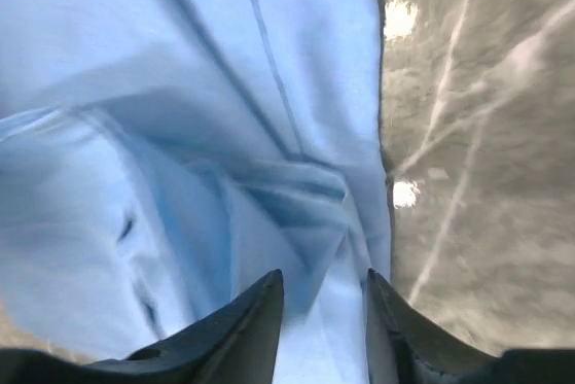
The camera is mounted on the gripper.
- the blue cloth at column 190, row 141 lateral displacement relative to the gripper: left 67 millimetres
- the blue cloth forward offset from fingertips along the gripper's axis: 78 millimetres
